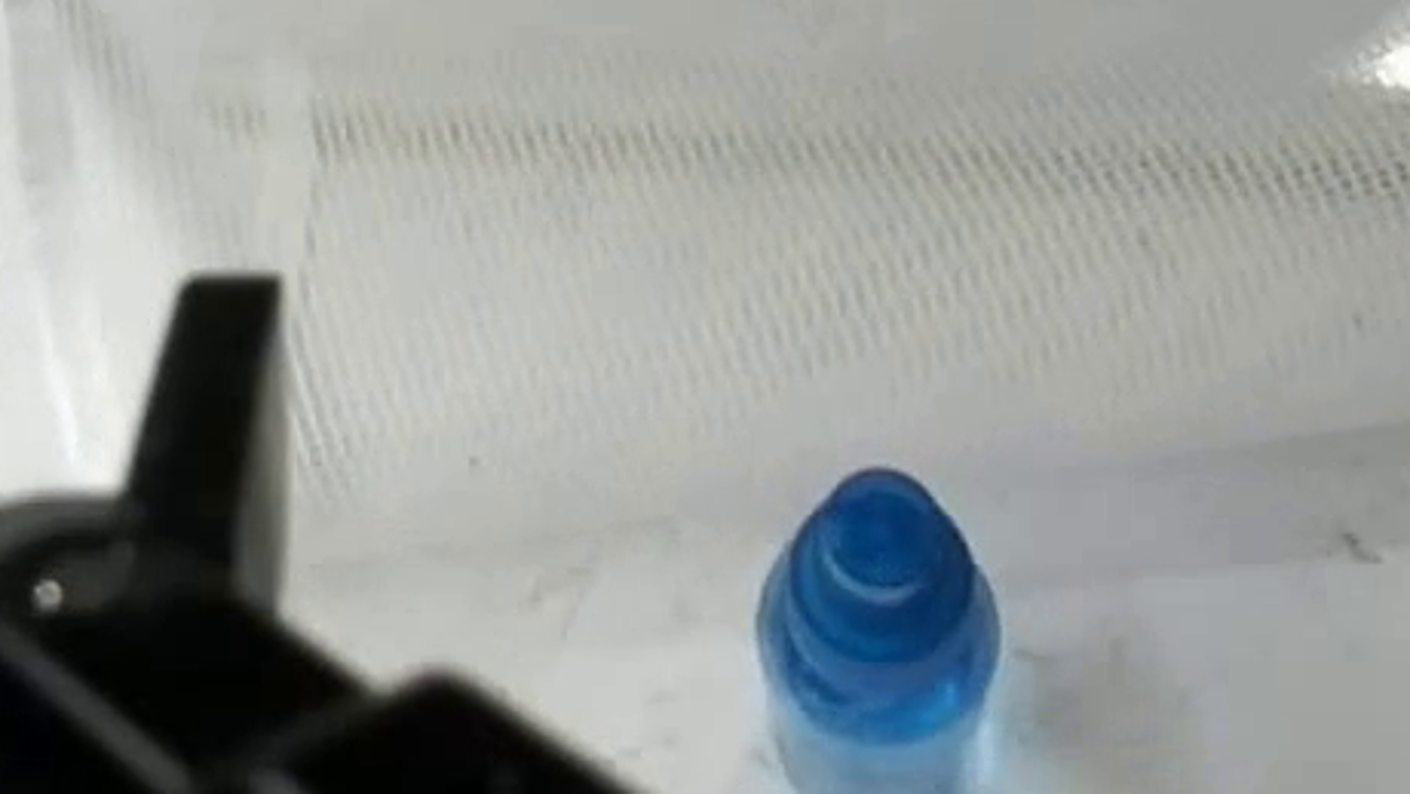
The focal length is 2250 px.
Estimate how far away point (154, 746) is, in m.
0.100
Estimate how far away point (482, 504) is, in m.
0.387
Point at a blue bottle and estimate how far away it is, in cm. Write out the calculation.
Position in the image: (875, 599)
Endpoints: (761, 651), (997, 651)
Size in the image = 997 - 761 = 236 px
True size ≈ 2.9 cm
Depth = focal length * true size / size in the image = 2250 * 2.9 / 236 = 27.6 cm
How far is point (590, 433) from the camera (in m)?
0.390
